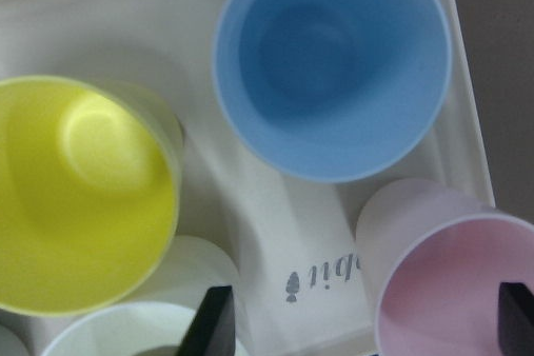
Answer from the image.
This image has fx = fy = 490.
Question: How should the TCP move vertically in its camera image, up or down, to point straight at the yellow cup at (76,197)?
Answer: up

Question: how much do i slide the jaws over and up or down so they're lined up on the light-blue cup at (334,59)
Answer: left: 0.4 inches; up: 3.1 inches

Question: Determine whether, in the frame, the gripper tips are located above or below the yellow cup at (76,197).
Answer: below

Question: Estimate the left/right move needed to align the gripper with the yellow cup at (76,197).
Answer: left: 4.7 inches

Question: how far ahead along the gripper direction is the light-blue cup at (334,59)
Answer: 3.1 inches

